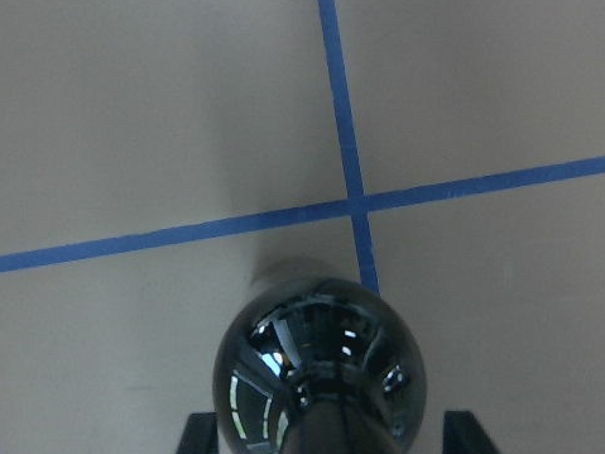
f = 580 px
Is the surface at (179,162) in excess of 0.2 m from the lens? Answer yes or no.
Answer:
Yes
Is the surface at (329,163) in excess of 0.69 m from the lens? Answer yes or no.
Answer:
No
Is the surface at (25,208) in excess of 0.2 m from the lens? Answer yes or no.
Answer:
Yes
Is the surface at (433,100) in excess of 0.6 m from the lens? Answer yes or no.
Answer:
No
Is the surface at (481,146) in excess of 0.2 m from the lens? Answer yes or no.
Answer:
Yes
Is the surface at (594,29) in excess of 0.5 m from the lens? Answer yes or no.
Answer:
No
